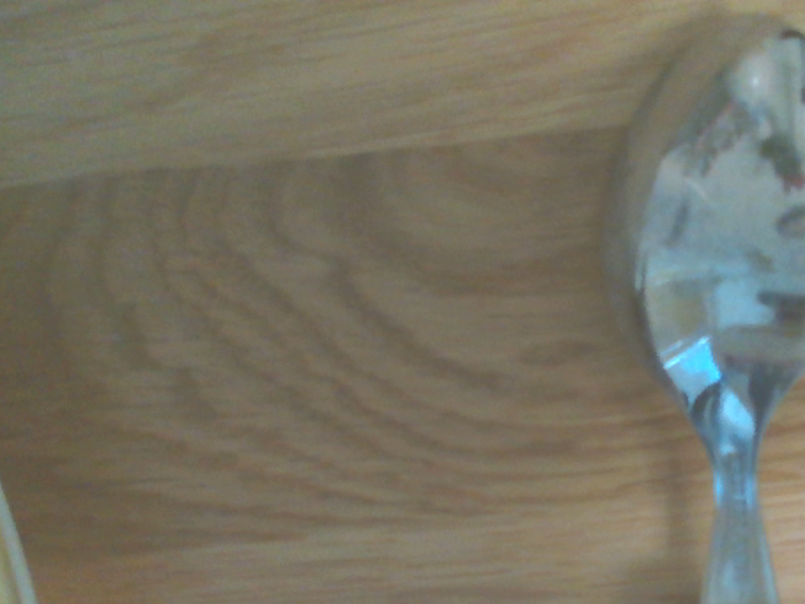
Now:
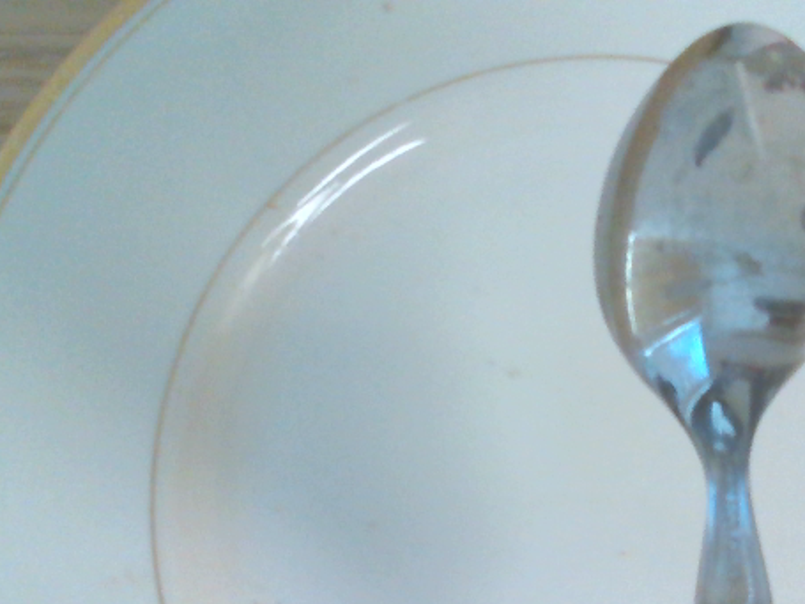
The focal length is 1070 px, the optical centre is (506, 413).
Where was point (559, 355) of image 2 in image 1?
out of view
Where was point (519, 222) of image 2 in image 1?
out of view
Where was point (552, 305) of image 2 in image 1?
out of view
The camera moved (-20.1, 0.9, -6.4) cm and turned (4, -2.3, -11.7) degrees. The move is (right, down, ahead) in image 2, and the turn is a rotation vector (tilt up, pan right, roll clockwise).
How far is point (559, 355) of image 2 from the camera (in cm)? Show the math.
Match in image 1: out of view, so can't triangulate
Depth by eye: about 19.6 cm
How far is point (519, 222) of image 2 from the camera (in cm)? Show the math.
Match in image 1: out of view, so can't triangulate
Depth by eye: about 19.8 cm
